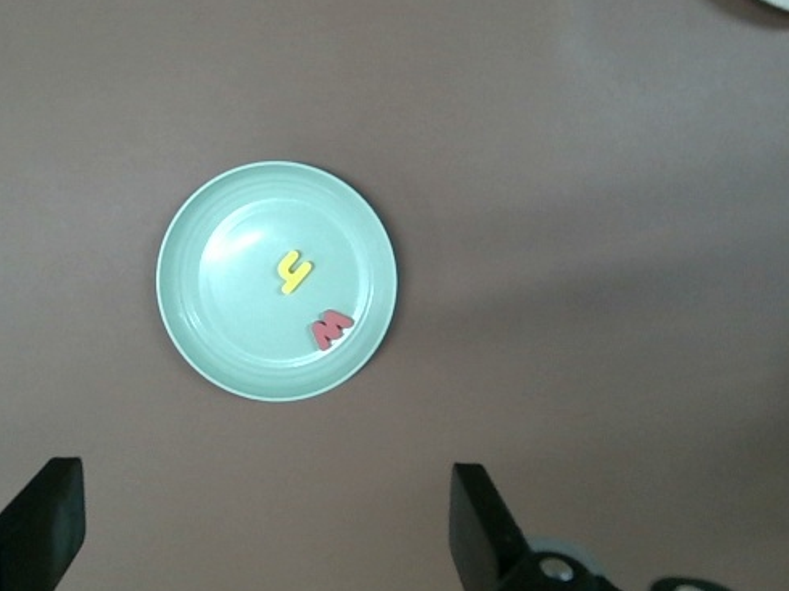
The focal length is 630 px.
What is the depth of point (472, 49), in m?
0.52
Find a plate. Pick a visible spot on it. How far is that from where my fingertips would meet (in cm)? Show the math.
Where the fingertips would meet: pixel (268, 494), depth ~ 16.4 cm
Plate: pixel (276, 271), depth ~ 53.3 cm
Ahead = object depth - fingertip depth = 53.3 - 16.4 = 36.9 cm
Right of the fingertips ~ -1.7 cm
Down from the fingertips ~ -5.1 cm
Straight-line distance = sqrt(ahead**2 + right**2 + down**2) = sqrt(36.9**2 + (-1.7)**2 + (-5.1)**2) = 37.3 cm
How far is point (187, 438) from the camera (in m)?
0.55
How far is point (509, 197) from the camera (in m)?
0.53
